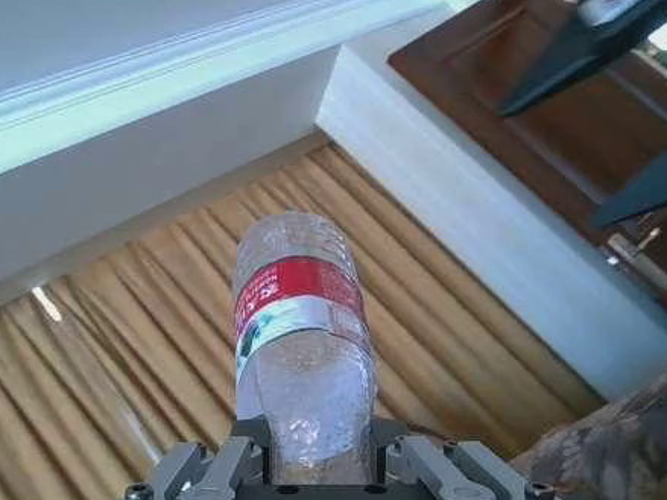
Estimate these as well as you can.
In the comparison between pixel (435, 242) and pixel (187, 345), the closer to the camera is pixel (187, 345).
The z-distance from the camera to pixel (63, 493) is 1.93 meters.
The distance of pixel (657, 468) from pixel (661, 430) is about 0.07 meters.
Pixel (587, 126) is at a depth of 2.27 meters.
Weighing pixel (661, 430) against pixel (108, 313) for camera distance, the nearer is pixel (661, 430).
Pixel (657, 468) has a depth from the camera of 1.04 meters.
